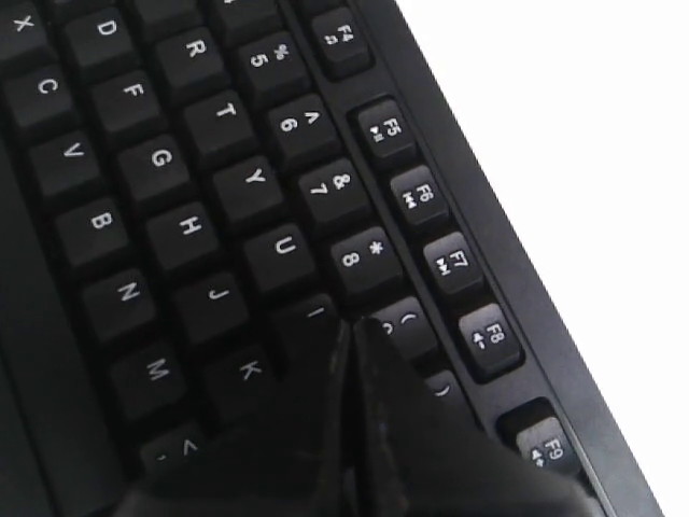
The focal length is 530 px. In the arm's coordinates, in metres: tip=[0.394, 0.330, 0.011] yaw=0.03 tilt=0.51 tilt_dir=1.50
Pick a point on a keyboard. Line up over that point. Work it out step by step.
Keyboard: pixel (235, 177)
Going straight down, the gripper lands at: (349, 383)
Offset right in the image ~ -0.029 m
Offset up in the image ~ 0.050 m
Image right, in the arm's axes = (cos(yaw), sin(yaw)) = (cos(0.03), sin(0.03)) = (1.000, 0.030)
Image up, in the arm's axes = (-sin(yaw), cos(yaw)) = (-0.030, 1.000)
Move = offset right * image right + offset up * image up = -0.029 * (1.000, 0.030) + 0.050 * (-0.030, 1.000) = (-0.031, 0.049) m
Target = tip + move = (0.394, 0.330) + (-0.031, 0.049) = (0.363, 0.379) m
Distance to move = sqrt((-0.031)**2 + 0.049**2) = 0.058 m
Lined up to begin with (within 0.02 m)? 0.058 >= 0.02, so no
